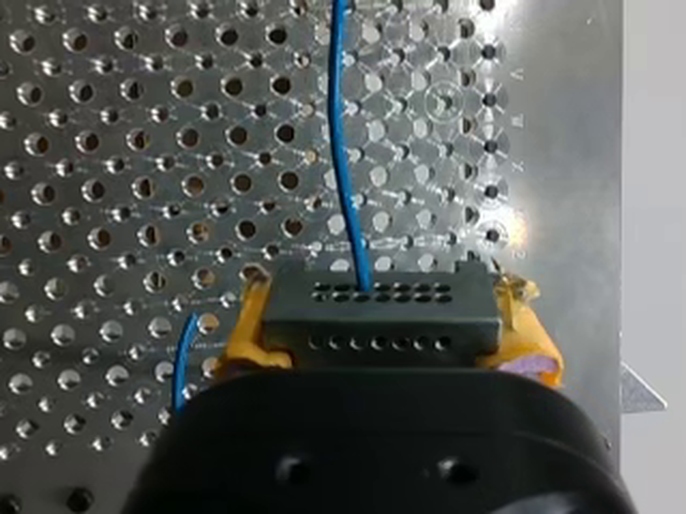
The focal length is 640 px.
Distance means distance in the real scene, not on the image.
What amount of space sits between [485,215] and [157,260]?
154 mm

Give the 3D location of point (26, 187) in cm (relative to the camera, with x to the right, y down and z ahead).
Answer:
(-13.7, -3.0, 29.2)

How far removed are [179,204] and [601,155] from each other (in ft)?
0.659

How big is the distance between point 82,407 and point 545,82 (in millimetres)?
264

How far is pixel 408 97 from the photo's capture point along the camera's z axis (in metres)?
0.296

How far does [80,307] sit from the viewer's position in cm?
30.1

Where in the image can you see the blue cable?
(341, 161)

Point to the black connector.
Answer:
(378, 311)

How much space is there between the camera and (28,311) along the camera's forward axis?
0.300 meters

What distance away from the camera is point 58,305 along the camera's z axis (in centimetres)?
30.0

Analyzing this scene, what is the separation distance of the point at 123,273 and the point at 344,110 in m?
0.124

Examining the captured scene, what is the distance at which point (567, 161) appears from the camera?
307mm

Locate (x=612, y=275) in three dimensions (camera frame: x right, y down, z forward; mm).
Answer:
(135, 9, 316)

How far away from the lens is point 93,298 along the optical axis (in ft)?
0.986

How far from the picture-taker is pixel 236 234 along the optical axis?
0.301 m

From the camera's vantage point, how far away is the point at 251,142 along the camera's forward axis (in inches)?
11.60
